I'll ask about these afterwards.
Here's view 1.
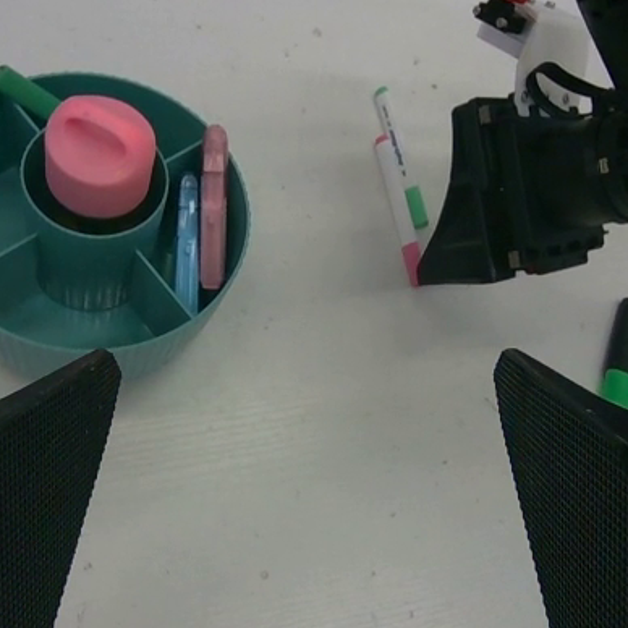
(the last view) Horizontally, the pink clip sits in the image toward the left.
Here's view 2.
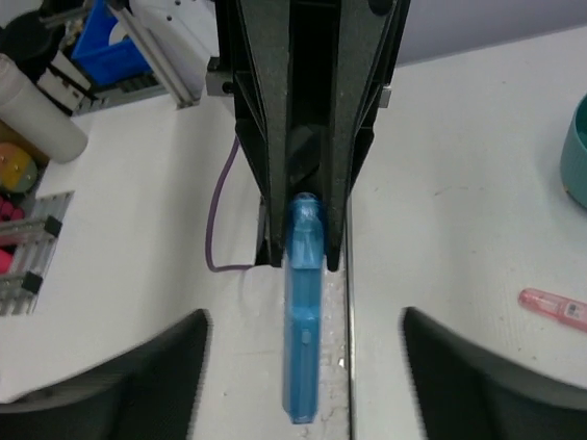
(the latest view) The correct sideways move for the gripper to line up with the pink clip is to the right.
